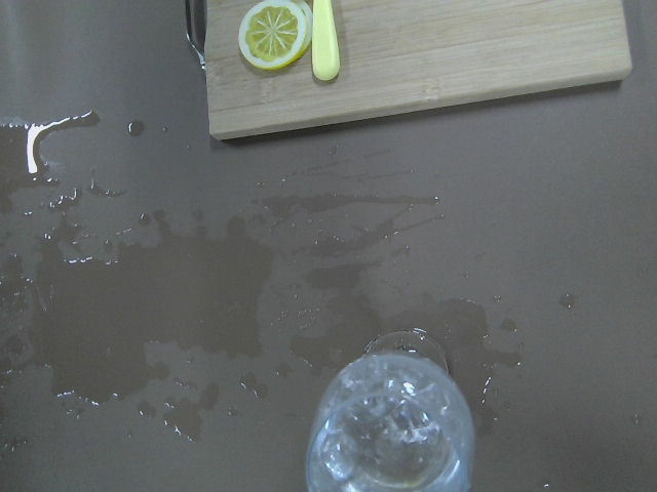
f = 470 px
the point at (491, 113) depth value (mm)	376
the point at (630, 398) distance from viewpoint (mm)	342
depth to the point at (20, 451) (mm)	435
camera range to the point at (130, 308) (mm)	424
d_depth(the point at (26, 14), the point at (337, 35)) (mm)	83
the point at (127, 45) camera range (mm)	444
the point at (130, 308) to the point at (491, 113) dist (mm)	349
